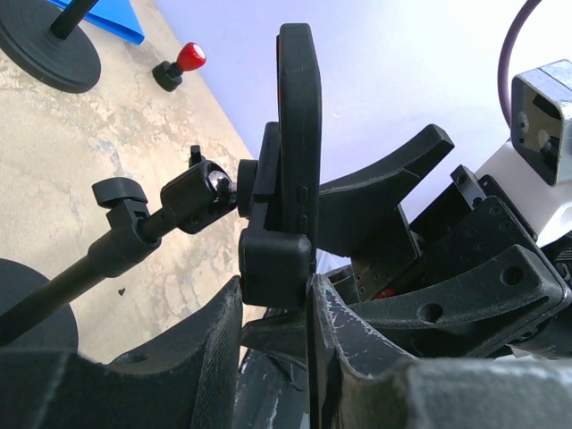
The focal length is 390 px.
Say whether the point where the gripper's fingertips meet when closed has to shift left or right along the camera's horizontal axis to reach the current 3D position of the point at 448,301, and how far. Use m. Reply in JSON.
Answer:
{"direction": "right", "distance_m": 0.065}

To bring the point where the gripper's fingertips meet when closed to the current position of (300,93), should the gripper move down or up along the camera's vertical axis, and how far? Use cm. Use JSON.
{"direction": "up", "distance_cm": 6.1}

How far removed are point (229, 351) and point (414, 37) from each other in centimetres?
71.0

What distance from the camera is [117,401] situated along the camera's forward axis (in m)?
0.033

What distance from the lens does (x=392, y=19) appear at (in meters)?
0.658

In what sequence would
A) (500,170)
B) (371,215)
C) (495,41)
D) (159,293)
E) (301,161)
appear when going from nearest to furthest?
(301,161) < (500,170) < (371,215) < (159,293) < (495,41)

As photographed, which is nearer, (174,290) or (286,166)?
(286,166)

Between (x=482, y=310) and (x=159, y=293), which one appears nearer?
(x=482, y=310)

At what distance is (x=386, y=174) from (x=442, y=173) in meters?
0.572

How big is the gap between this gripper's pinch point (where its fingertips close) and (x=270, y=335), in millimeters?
29

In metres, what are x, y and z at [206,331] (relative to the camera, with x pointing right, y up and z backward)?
(-0.019, -0.028, -0.092)

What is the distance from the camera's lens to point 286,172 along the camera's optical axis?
0.395 feet

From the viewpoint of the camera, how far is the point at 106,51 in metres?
0.505

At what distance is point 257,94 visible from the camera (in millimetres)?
761

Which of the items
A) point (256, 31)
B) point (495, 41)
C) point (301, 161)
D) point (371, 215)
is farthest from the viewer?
point (256, 31)

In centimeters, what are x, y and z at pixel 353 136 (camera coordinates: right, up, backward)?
(13.2, 15.2, -74.5)

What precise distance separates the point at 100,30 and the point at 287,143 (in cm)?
51.6

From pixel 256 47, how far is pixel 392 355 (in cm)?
73.9

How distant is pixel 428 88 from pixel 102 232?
586mm

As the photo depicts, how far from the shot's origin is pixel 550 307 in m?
0.133

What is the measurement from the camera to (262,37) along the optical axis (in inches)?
28.41

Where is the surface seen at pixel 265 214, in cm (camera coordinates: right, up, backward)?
(-0.7, 0.0, -13.7)

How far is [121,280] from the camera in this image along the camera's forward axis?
1.178 feet

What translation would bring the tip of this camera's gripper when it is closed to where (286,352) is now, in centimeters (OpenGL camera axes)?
(0.2, -3.4, -1.9)

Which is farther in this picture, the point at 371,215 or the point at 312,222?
the point at 371,215

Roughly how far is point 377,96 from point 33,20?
20.80 inches

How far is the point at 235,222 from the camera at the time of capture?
583mm
